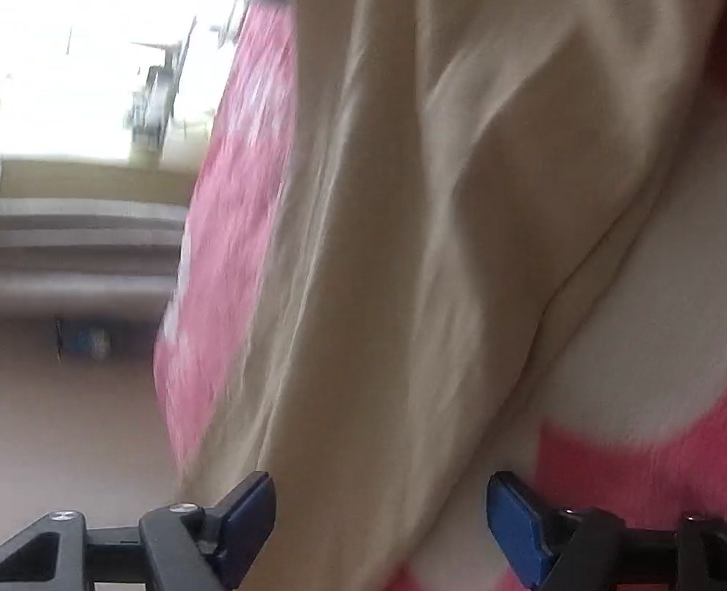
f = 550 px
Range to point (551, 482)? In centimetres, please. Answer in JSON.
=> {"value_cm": 13.6}
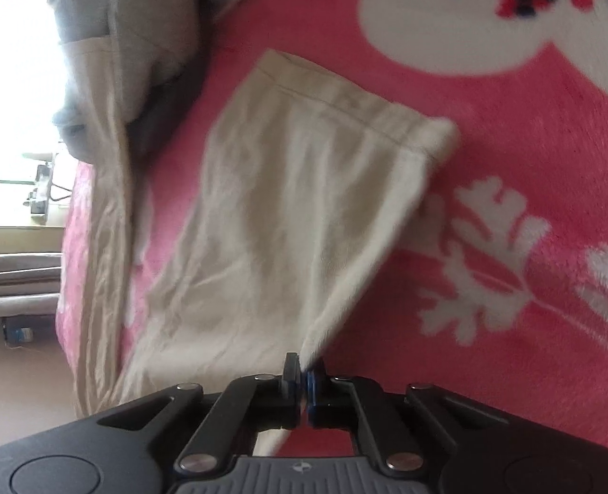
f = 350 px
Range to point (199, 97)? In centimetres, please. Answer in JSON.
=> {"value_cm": 29.4}
